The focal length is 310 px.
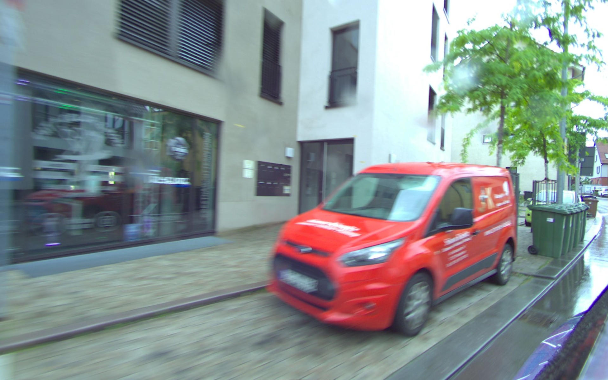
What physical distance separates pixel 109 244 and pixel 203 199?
2.14 meters

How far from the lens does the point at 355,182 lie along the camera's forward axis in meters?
4.59

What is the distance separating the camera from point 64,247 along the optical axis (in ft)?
17.9

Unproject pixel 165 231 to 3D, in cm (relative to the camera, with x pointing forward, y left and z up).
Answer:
(679, 290, -94)

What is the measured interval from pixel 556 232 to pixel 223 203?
7319 mm

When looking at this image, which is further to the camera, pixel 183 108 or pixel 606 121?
pixel 606 121

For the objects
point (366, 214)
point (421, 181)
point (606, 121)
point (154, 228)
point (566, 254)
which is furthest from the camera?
point (606, 121)

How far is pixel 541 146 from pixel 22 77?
1404 centimetres

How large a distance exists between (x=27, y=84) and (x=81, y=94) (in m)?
0.79

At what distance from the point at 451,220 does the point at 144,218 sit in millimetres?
5424

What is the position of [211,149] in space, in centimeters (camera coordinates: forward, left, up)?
(760, 213, 86)

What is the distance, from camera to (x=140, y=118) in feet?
20.0

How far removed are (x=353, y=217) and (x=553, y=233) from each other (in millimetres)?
5758

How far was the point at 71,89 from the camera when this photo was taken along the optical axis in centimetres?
515

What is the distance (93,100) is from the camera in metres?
5.59

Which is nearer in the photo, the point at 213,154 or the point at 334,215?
the point at 334,215

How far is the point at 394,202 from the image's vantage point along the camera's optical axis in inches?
205

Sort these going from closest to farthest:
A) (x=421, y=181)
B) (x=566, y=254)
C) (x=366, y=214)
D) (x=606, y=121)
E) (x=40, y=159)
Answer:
(x=366, y=214), (x=421, y=181), (x=40, y=159), (x=566, y=254), (x=606, y=121)

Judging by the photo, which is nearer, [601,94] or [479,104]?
[479,104]

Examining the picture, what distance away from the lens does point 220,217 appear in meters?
7.47

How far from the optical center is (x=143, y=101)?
5920 millimetres

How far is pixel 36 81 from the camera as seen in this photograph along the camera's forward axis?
4.86 m

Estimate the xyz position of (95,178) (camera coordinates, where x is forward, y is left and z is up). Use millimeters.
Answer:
(5420, 3521, 139)
